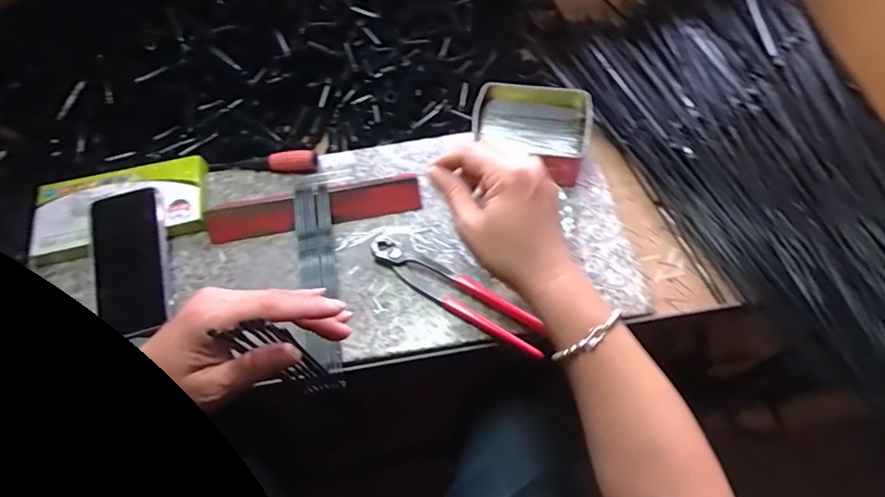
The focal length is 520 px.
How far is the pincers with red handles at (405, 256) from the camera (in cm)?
51.6
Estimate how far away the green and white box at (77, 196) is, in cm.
56.6
